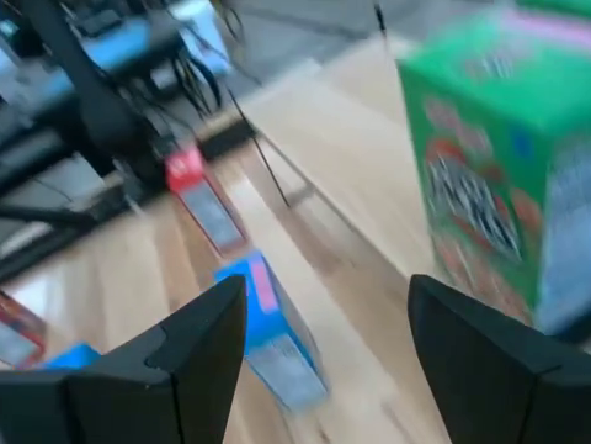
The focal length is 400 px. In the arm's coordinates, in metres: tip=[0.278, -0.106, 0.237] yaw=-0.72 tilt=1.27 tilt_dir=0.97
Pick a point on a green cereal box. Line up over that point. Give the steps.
Green cereal box: pixel (541, 93)
Spot straight below the gripper: below the picture
Offset right in the picture ≈ 0.067 m
Offset up in the picture ≈ 0.031 m
Picture right, in the arm's axes = (cos(yaw), sin(yaw)) = (cos(-0.72), sin(-0.72)) = (0.752, -0.659)
Picture up, in the arm's axes = (-sin(yaw), cos(yaw)) = (0.659, 0.752)
Move = offset right × picture right + offset up × picture up = 0.067 × (0.752, -0.659) + 0.031 × (0.659, 0.752) = (0.071, -0.021) m
Target = tip + move = (0.278, -0.106) + (0.071, -0.021) = (0.349, -0.127) m
Distance to move = √(0.071² + (-0.021)²) = 0.074 m
Lined up to begin with (within 0.02 m)? 0.074 ≥ 0.02, so no
